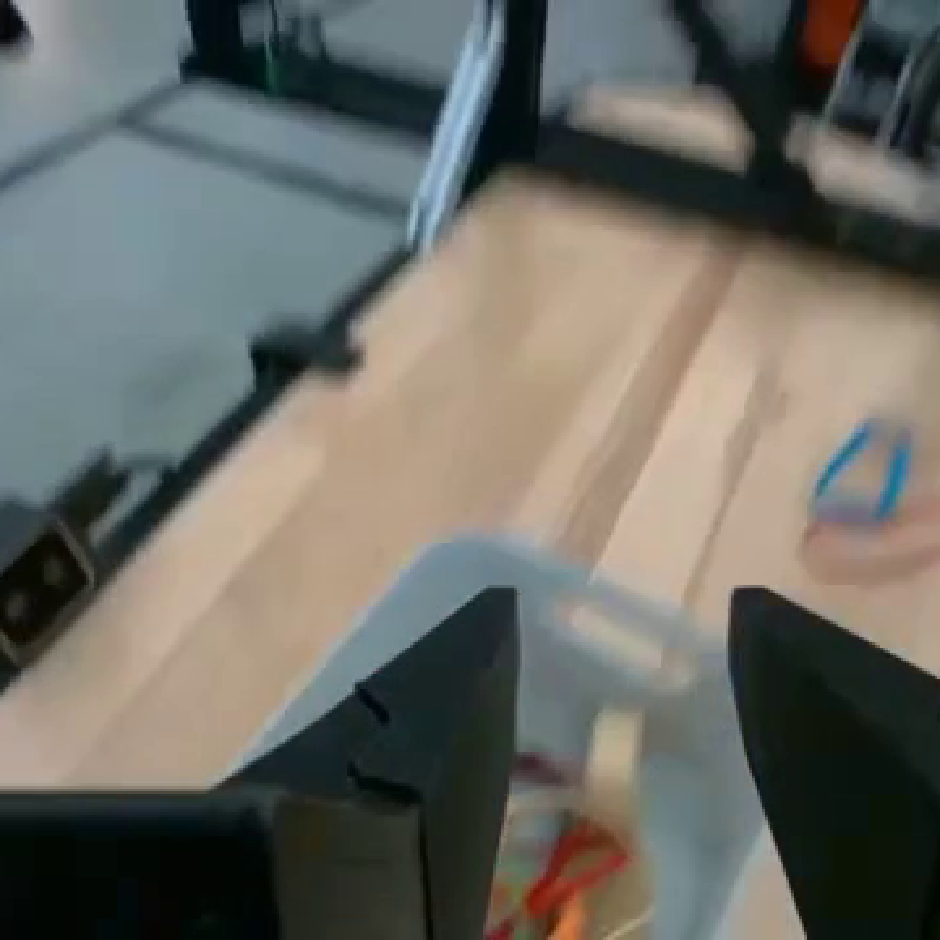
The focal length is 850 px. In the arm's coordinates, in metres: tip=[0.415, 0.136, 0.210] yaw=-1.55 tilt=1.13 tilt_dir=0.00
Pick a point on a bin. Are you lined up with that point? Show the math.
Bin: pixel (682, 763)
Where the gripper would land if it went straight down: below the image
Offset right in the image ≈ 0.051 m
Offset up in the image ≈ 0.075 m
Image right, in the arm's axes = (cos(yaw), sin(yaw)) = (cos(-1.55), sin(-1.55)) = (0.021, -1.000)
Image up, in the arm's axes = (-sin(yaw), cos(yaw)) = (1.000, 0.021)
Move = offset right × image right + offset up × image up = 0.051 × (0.021, -1.000) + 0.075 × (1.000, 0.021) = (0.076, -0.049) m
Target = tip + move = (0.415, 0.136) + (0.076, -0.049) = (0.491, 0.087) m
Distance to move = √(0.076² + (-0.049)²) = 0.090 m
Lined up (within 0.02 m)? 0.090 ≥ 0.02, so no
